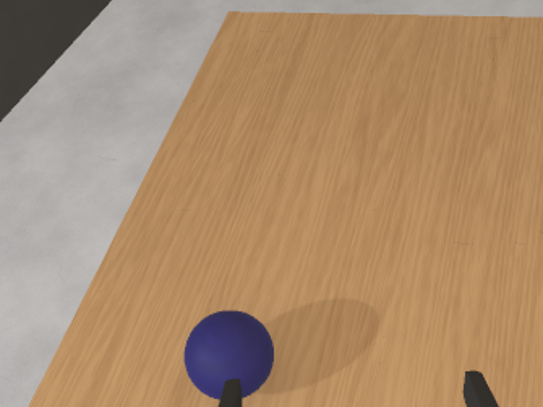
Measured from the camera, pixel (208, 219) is 366 mm away.
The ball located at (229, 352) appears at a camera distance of 267 mm.
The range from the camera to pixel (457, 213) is 329 mm.
